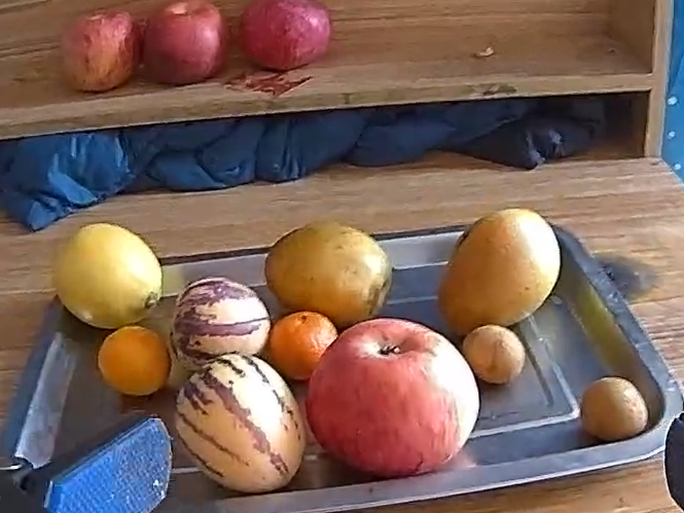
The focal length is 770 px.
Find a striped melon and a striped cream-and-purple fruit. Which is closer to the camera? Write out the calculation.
Striped melon: pixel (240, 423), depth ≈ 27.8 cm
Striped cream-and-purple fruit: pixel (222, 316), depth ≈ 34.2 cm
Compare the depths: 27.8 < 34.2
Answer: striped melon
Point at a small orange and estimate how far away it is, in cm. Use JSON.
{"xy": [137, 353], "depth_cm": 34.5}
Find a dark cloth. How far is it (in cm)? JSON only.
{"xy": [39, 181], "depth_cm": 51.5}
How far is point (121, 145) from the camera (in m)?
0.54
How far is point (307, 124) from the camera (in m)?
0.56
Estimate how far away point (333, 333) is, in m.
0.37
